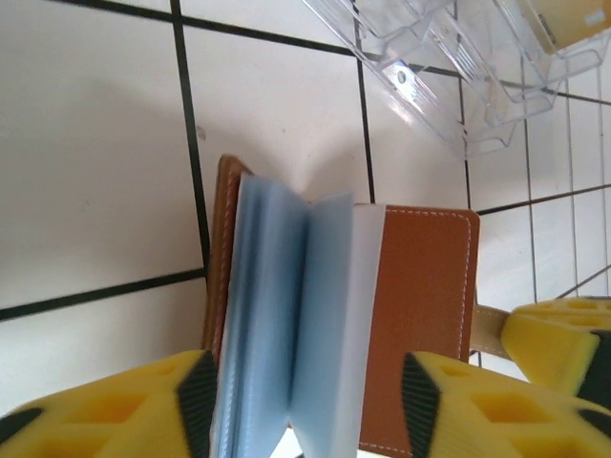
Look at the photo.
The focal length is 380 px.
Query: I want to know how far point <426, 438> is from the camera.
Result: around 0.077 metres
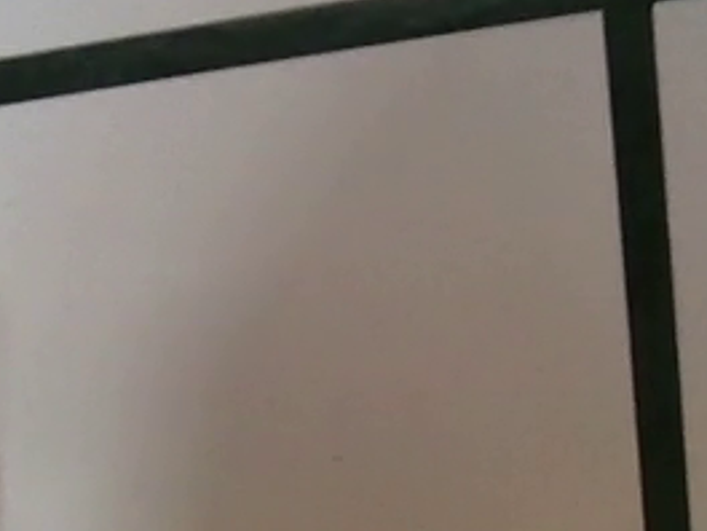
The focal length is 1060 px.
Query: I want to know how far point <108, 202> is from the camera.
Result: around 0.093 metres
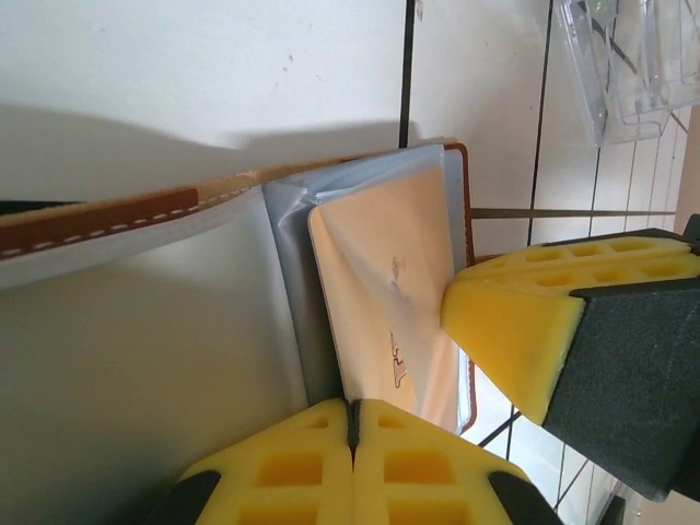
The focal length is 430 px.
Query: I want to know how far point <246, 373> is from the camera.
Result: around 0.091 metres
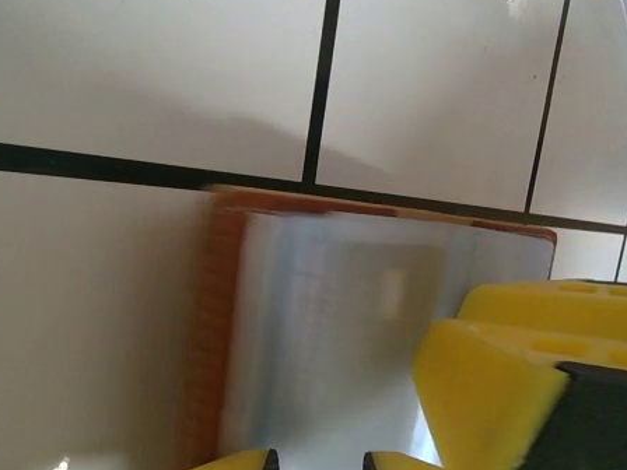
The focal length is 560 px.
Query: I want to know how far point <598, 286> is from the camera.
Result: around 0.147 metres
